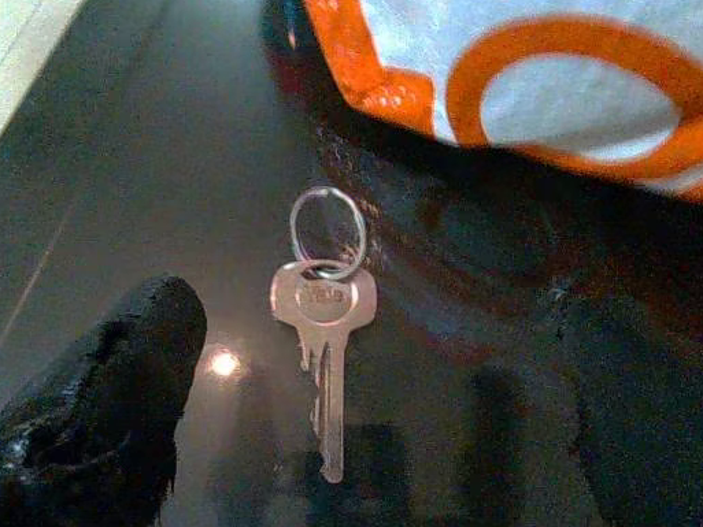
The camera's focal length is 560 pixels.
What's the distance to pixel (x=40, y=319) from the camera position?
Depth: 208 mm.
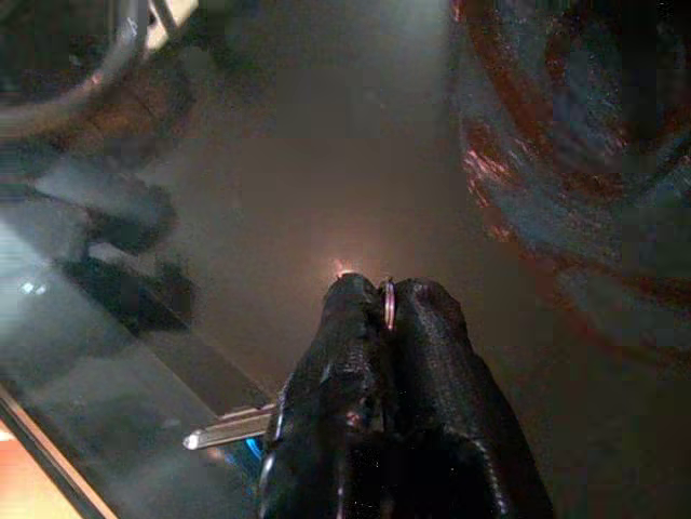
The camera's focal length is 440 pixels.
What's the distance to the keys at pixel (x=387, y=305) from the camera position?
Depth: 84 mm.
